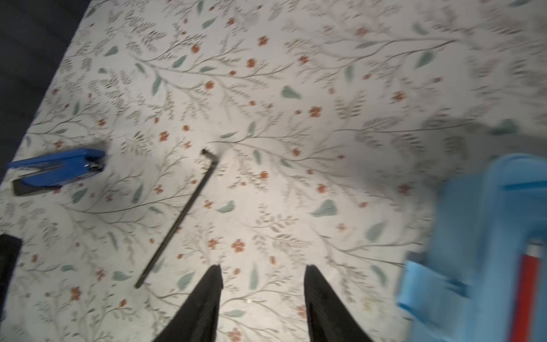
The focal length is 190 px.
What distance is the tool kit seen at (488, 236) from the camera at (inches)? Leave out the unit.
5.9
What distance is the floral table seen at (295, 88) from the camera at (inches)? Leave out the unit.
11.1
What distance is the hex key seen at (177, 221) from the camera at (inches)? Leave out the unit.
10.6
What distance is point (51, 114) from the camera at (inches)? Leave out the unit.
14.2
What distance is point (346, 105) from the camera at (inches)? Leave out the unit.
10.4
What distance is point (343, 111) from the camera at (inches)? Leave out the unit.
10.3
